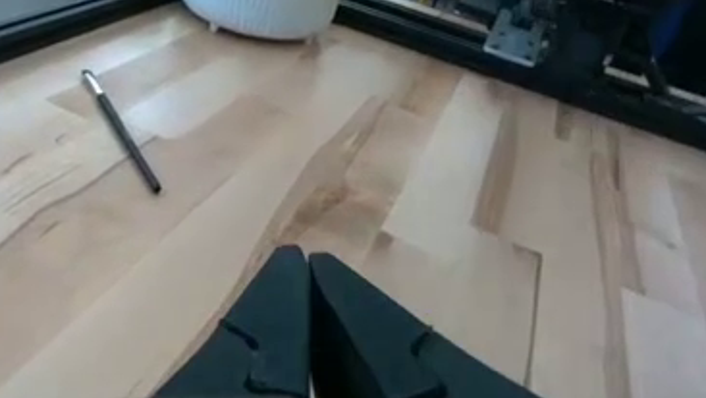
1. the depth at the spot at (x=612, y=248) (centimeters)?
40.6
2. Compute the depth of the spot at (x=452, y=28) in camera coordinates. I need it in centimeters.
66.0
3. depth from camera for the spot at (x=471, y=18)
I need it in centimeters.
70.7
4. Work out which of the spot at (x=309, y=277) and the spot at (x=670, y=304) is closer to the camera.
spot at (x=309, y=277)
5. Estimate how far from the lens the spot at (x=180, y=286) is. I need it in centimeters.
27.1
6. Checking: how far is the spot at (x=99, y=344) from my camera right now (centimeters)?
23.2
